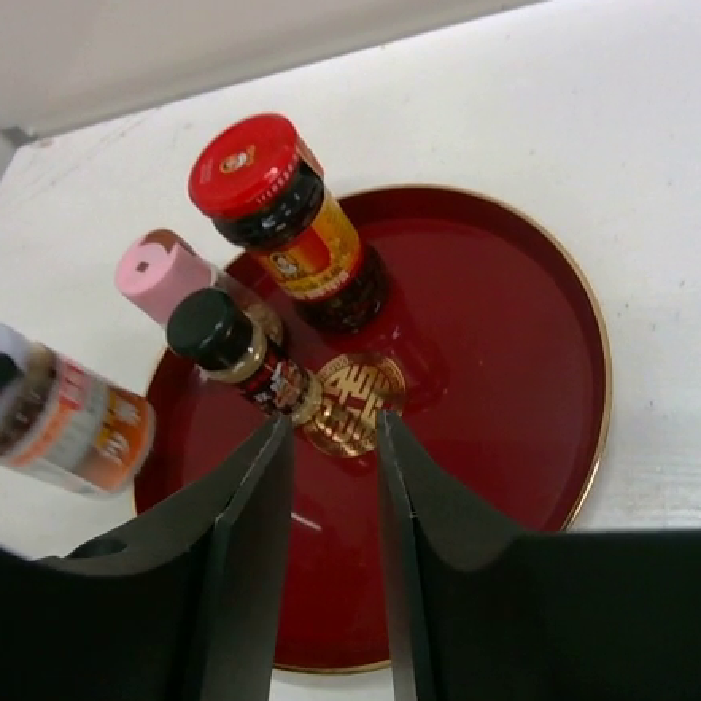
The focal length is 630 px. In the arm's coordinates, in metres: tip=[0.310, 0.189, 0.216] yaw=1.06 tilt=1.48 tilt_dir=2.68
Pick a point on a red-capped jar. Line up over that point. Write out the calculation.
Red-capped jar: at (258, 185)
Where the gripper would land: (521, 593)
Error right in the image: about -0.068 m
Error up in the image: about 0.167 m
Image right, in the arm's axes = (cos(yaw), sin(yaw)) = (cos(1.06), sin(1.06)) = (0.489, 0.872)
Image up, in the arm's axes = (-sin(yaw), cos(yaw)) = (-0.872, 0.489)
Move = error right * image right + error up * image up = -0.068 * (0.489, 0.872) + 0.167 * (-0.872, 0.489) = (-0.179, 0.022) m
Goal = tip + move = (0.310, 0.189) + (-0.179, 0.022) = (0.131, 0.211) m
Distance to move = sqrt((-0.179)^2 + 0.022^2) = 0.180 m
Lined up to begin with (within 0.02 m)? 0.180 >= 0.02, so no
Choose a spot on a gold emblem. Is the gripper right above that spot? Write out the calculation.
Gold emblem: at (363, 383)
Where the gripper would land: (521, 593)
Error right in the image: about -0.075 m
Error up in the image: about 0.129 m
Image right, in the arm's axes = (cos(yaw), sin(yaw)) = (cos(1.06), sin(1.06)) = (0.489, 0.872)
Image up, in the arm's axes = (-sin(yaw), cos(yaw)) = (-0.872, 0.489)
Move = error right * image right + error up * image up = -0.075 * (0.489, 0.872) + 0.129 * (-0.872, 0.489) = (-0.149, -0.002) m
Goal = tip + move = (0.310, 0.189) + (-0.149, -0.002) = (0.161, 0.187) m
Distance to move = sqrt((-0.149)^2 + (-0.002)^2) = 0.149 m
Lined up (within 0.02 m)? 0.149 >= 0.02, so no
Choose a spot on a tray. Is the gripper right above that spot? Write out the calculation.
Tray: at (490, 325)
Where the gripper would land: (521, 593)
Error right in the image: about 0.007 m (as if seen from straight overhead; perspective puts the point's pixel left of the landing spot)
Error up in the image: about 0.149 m
Image right, in the arm's axes = (cos(yaw), sin(yaw)) = (cos(1.06), sin(1.06)) = (0.489, 0.872)
Image up, in the arm's axes = (-sin(yaw), cos(yaw)) = (-0.872, 0.489)
Move = error right * image right + error up * image up = 0.007 * (0.489, 0.872) + 0.149 * (-0.872, 0.489) = (-0.127, 0.079) m
Goal = tip + move = (0.310, 0.189) + (-0.127, 0.079) = (0.183, 0.268) m
Distance to move = sqrt((-0.127)^2 + 0.079^2) = 0.150 m
Lined up (within 0.02 m)? 0.150 >= 0.02, so no
